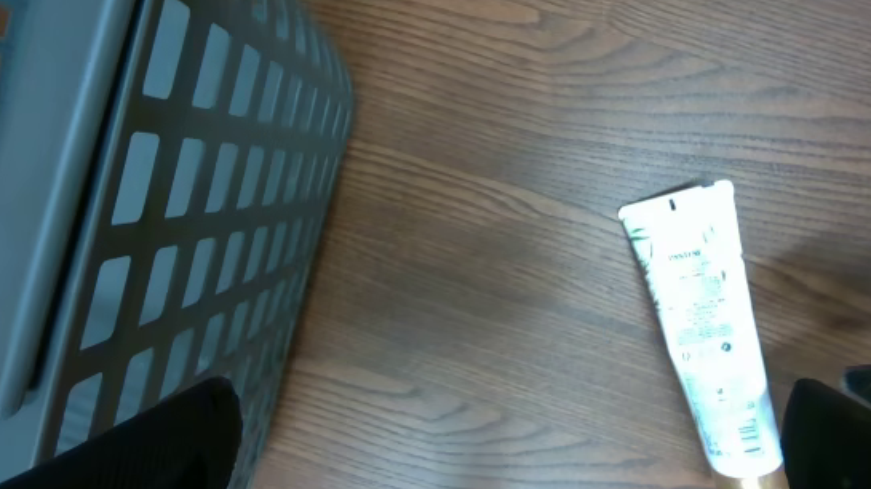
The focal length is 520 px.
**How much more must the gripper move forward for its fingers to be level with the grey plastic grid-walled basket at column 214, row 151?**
Roughly 100 millimetres

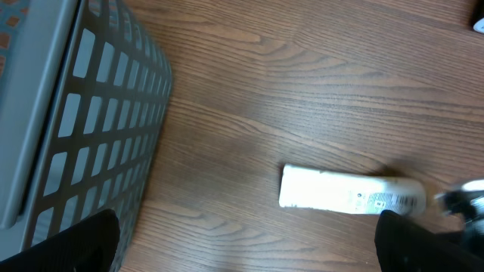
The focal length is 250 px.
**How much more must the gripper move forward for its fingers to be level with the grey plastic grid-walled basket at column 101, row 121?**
Roughly 94 millimetres

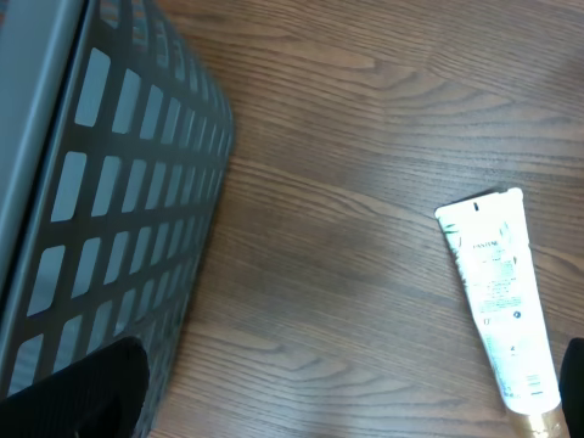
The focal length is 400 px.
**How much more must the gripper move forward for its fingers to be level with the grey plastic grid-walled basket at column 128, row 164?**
Roughly 99 millimetres

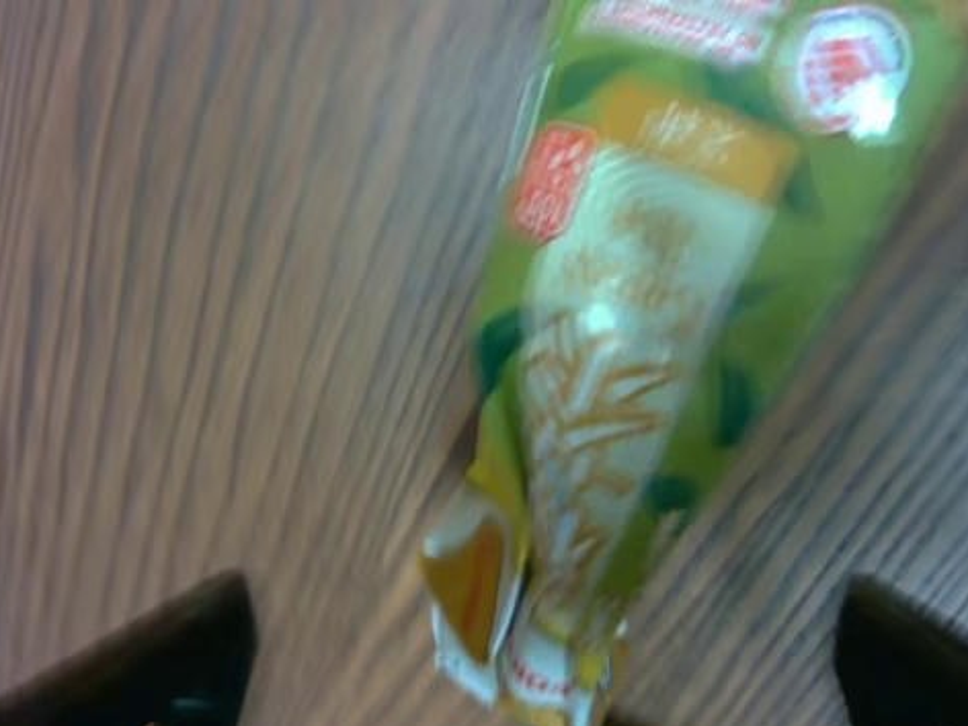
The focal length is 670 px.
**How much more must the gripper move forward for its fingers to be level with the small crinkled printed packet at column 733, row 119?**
Roughly 17 millimetres

